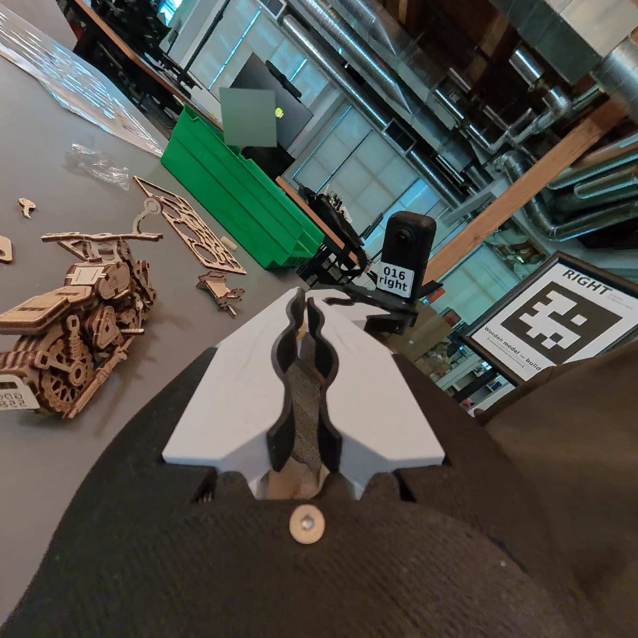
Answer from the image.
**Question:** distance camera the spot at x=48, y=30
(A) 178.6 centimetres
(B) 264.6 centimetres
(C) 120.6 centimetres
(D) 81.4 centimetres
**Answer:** (A)

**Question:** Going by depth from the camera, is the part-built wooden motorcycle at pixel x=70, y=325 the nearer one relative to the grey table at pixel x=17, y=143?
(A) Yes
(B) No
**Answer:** (A)

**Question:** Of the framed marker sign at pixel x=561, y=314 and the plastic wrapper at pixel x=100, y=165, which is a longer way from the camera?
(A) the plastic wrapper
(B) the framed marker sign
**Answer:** (B)

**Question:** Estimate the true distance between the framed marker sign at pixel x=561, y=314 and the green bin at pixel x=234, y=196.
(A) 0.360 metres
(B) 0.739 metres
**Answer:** (B)

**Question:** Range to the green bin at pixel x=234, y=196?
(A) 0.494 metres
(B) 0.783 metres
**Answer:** (A)

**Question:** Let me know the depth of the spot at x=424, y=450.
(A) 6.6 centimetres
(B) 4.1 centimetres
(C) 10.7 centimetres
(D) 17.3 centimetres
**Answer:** (A)

